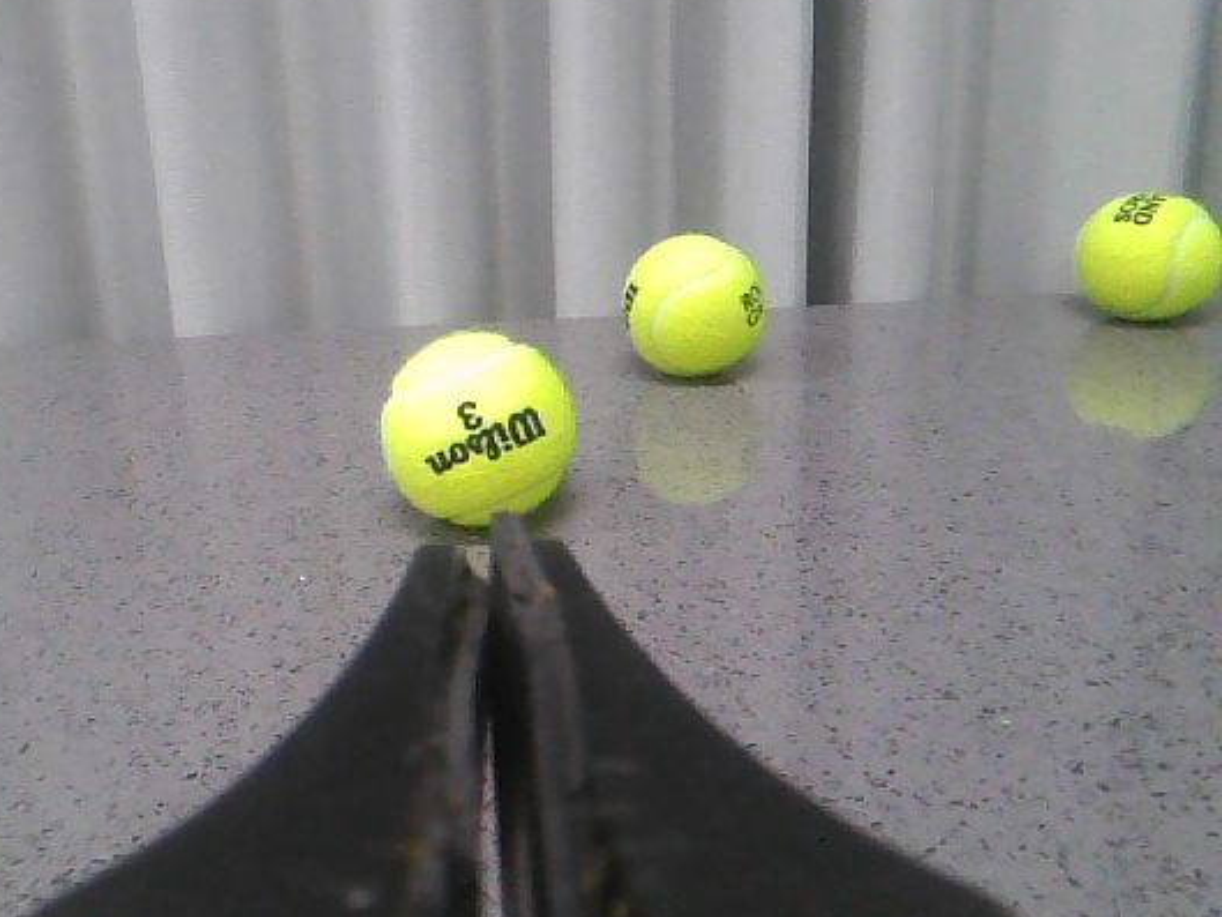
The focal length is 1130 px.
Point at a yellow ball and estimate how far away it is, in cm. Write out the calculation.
Location: (479, 409)
Edge pixels: (448, 520), (508, 340)
Span in pixels = sqrt((508 - 448)^2 + (520 - 340)^2) = 190 px
True span: about 6.5 cm
Depth = focal length * true span / span in pixels = 1130 * 6.5 / 190 = 38.7 cm
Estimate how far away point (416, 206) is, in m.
0.657
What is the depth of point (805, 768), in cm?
26.7
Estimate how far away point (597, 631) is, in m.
0.098
